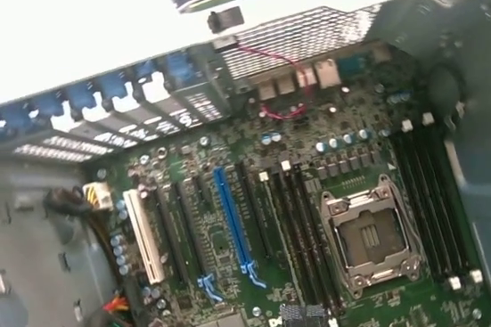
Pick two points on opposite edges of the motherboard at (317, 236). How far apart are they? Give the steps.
Physical span ≈ 30.8 cm
Edge pixels: (140, 290), (457, 194)
Span in pixels = √((457 − 140)² + (290 − 194)²) = 331 px
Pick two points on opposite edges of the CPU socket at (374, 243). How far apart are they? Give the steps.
Physical span ≈ 8.3 cm
Edge pixels: (359, 192), (385, 280)
Span in pixels = √((385 − 359)² + (280 − 192)²) = 92 px
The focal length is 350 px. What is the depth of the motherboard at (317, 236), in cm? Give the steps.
Depth = focal length × physical span / span in pixels = 350 × 30.8 / 331 = 32.6 cm
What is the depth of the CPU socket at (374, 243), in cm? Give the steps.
Depth = focal length × physical span / span in pixels = 350 × 8.3 / 92 = 31.6 cm
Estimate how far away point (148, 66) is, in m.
0.209
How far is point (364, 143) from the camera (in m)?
0.328
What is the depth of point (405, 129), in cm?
31.3
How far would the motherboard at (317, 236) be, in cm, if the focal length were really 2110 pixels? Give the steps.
Depth = focal length × physical span / span in pixels = 2110 × 30.8 / 331 = 196.3 cm
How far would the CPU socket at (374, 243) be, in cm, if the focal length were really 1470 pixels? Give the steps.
Depth = focal length × physical span / span in pixels = 1470 × 8.3 / 92 = 132.6 cm
